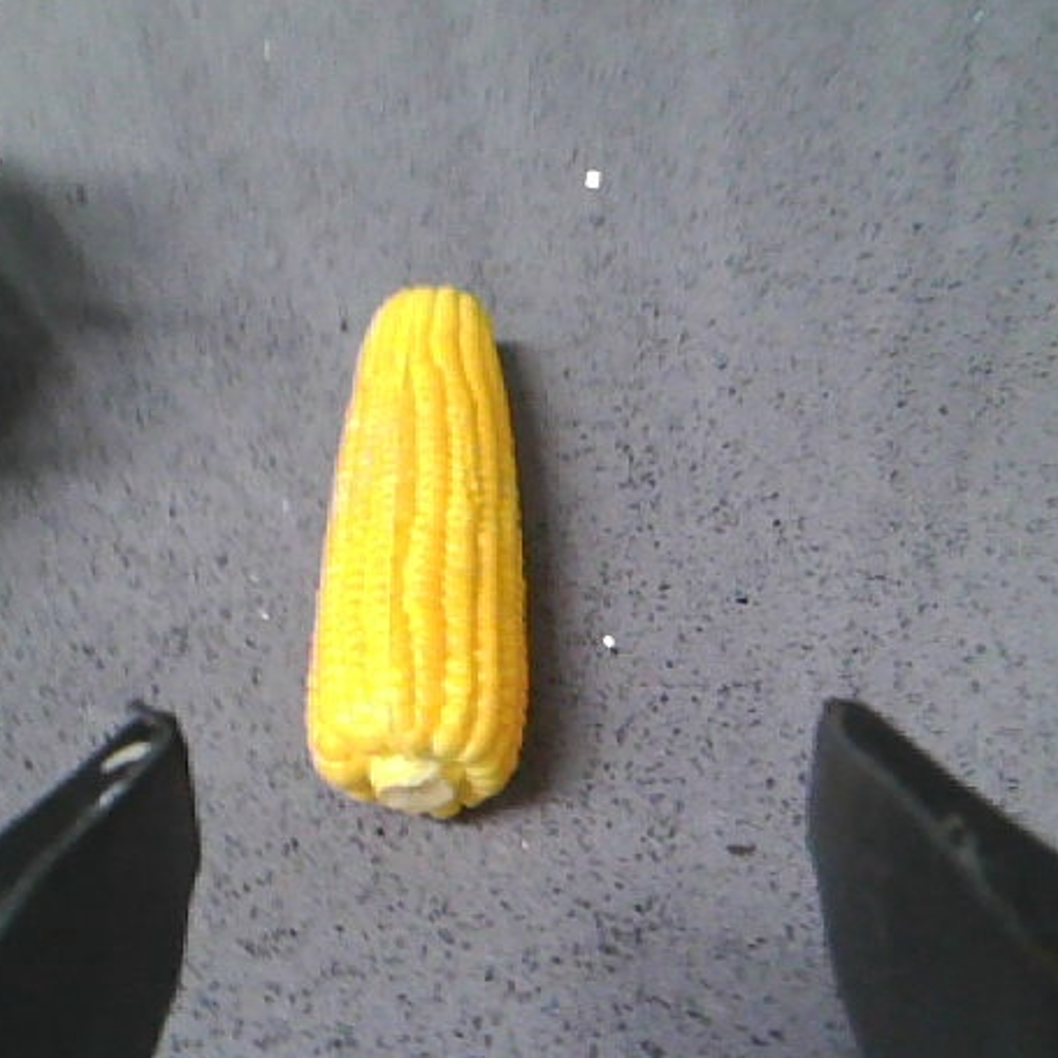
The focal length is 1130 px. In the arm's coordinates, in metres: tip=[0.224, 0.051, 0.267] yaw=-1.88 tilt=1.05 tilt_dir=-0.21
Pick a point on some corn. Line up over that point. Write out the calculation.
Corn: at (421, 606)
Going straight down, the gripper lands: below the picture
Error right in the picture: about -0.034 m
Error up in the picture: about 0.091 m
Picture right, in the arm's axes = (cos(yaw), sin(yaw)) = (cos(-1.88), sin(-1.88)) = (-0.304, -0.953)
Picture up, in the arm's axes = (-sin(yaw), cos(yaw)) = (0.953, -0.304)
Move = error right * picture right + error up * picture up = -0.034 * (-0.304, -0.953) + 0.091 * (0.953, -0.304) = (0.097, 0.005) m
Goal = tip + move = (0.224, 0.051) + (0.097, 0.005) = (0.321, 0.056) m
Distance to move = sqrt(0.097^2 + 0.005^2) = 0.097 m
Lined up already (within 0.02 m)? 0.097 >= 0.02, so no
